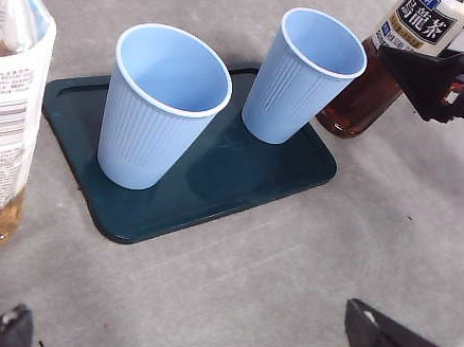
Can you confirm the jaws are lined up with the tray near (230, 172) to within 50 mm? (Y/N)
N
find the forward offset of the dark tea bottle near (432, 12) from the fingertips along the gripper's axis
About 340 mm
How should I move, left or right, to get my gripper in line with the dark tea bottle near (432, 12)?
Right
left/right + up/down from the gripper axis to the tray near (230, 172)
Right 36 mm; down 59 mm
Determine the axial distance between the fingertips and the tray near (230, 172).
About 316 mm
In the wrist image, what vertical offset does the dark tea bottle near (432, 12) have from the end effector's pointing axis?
Up 78 mm
